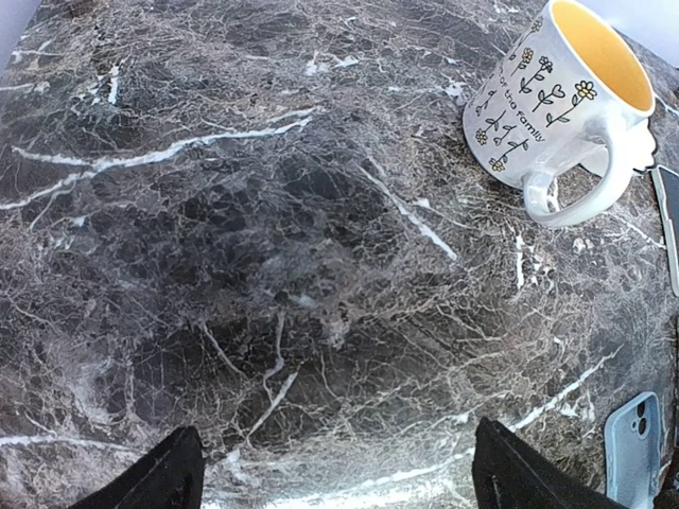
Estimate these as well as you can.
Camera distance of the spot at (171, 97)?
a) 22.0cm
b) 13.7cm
a
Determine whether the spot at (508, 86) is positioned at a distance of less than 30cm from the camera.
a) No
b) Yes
b
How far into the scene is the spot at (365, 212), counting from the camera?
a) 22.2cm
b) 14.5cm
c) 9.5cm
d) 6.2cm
a
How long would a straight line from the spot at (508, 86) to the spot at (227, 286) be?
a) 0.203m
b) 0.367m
a
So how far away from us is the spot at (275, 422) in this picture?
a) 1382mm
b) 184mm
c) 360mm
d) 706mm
b
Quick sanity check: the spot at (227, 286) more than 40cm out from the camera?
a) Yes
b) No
b
